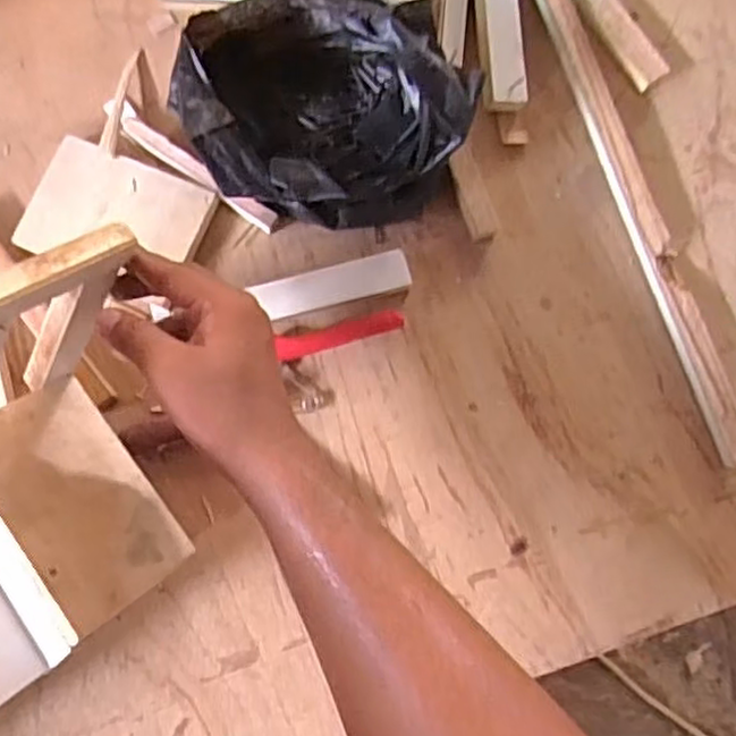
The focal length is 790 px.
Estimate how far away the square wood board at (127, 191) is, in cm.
59.1
